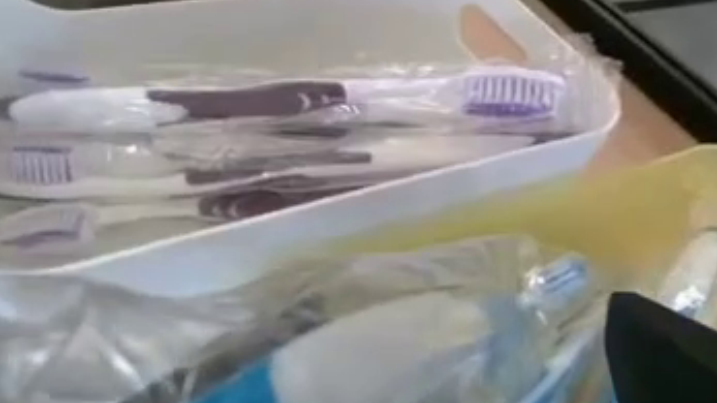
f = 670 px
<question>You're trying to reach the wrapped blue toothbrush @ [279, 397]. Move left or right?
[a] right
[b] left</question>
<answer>b</answer>
